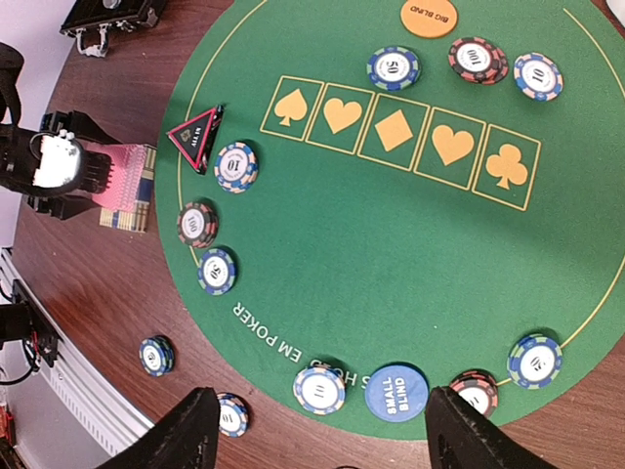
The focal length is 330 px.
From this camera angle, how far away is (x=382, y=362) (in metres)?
0.233

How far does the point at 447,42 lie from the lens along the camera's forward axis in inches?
9.00

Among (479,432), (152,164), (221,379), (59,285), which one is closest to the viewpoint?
(479,432)

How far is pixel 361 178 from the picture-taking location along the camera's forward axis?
247mm

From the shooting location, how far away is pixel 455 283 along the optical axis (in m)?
0.221

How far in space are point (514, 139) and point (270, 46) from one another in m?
0.231

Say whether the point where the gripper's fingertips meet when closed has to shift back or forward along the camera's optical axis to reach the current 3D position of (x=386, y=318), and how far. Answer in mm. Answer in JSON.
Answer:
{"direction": "forward", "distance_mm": 143}

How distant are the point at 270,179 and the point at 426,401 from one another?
215mm

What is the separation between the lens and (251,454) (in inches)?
10.49

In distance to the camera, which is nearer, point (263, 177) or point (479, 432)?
point (479, 432)

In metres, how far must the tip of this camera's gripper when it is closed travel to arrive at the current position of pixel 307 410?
0.184

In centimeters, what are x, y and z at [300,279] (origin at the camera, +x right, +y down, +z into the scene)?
(-1.3, 3.7, 25.8)

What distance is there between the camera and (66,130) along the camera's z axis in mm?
246

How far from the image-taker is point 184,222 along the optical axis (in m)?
0.287

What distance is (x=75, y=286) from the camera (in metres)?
0.366

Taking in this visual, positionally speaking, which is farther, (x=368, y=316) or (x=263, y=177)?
(x=263, y=177)

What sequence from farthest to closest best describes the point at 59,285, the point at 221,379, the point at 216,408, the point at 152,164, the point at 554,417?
the point at 59,285 > the point at 152,164 > the point at 221,379 > the point at 554,417 > the point at 216,408

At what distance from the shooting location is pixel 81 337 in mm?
359

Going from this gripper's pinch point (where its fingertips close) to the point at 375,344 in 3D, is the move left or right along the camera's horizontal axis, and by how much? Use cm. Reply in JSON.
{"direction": "right", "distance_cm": 4.2}

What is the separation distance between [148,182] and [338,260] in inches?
8.57

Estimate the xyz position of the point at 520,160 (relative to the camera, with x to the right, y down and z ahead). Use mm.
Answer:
(149, -52, 209)

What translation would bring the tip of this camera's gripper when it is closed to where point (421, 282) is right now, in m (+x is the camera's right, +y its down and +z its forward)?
(0.073, -0.018, 0.137)

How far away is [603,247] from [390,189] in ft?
0.574

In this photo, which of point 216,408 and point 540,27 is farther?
point 540,27

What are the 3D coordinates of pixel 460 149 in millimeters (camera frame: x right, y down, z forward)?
(106, -61, 224)

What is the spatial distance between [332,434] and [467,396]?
116mm

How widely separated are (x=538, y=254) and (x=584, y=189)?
0.064 meters
